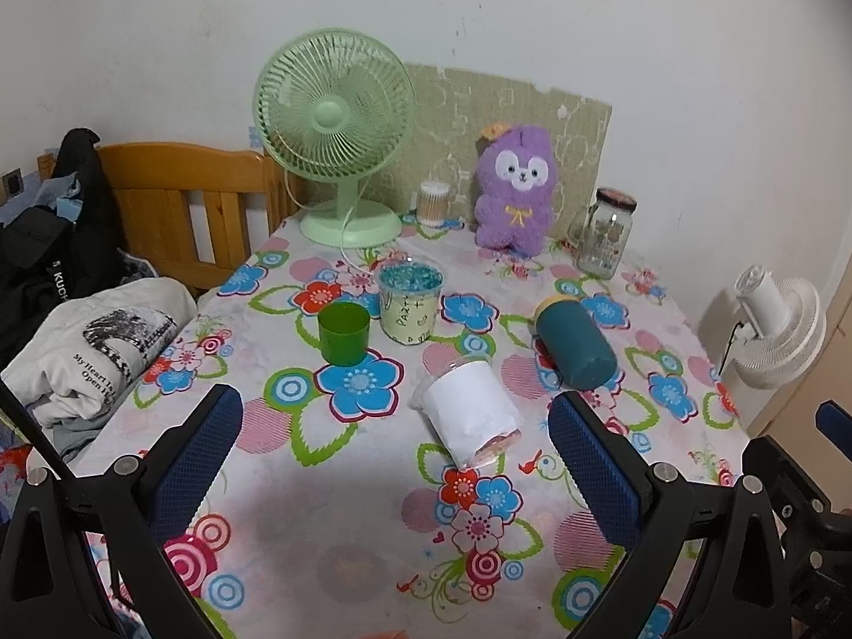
Prompt: If the camera were pointing due south, would the green desk fan be east or west of the purple plush toy?
Response: east

Prompt: Which side edge of the image does the green desk fan manage to be nearer to than the purple plush toy, right or left?
Response: left

Prompt: Reading the picture as a north-up map, is the green desk fan further north than the green cup?
Response: yes

Prompt: If the green cup were used as a stand-in for the size of the purple plush toy, would that overestimate or underestimate the size of the purple plush toy?
Response: underestimate

Prompt: With fake shallow focus locked on the nearest part of the scene, which of the green cup or the purple plush toy would look softer?
Response: the purple plush toy

Prompt: Shooting from very close at one fixed distance, which of the purple plush toy or the green cup would need more photos stitched together to cover all of it?
Response: the purple plush toy

